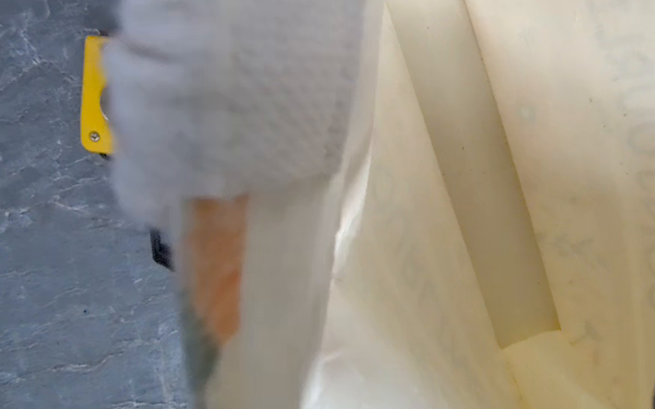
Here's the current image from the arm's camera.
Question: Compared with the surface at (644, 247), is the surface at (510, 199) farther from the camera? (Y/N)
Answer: Y

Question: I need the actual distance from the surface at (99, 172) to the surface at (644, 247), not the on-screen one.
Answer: ~0.306 m

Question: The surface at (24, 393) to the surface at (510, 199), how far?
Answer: Estimated: 0.299 m.

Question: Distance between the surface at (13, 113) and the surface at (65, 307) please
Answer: About 0.104 m.

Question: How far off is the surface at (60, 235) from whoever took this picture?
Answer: Approximately 0.334 m.

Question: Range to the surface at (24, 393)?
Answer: Roughly 0.351 m from the viewpoint.

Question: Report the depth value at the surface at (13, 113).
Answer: The surface at (13, 113) sits about 0.320 m away.

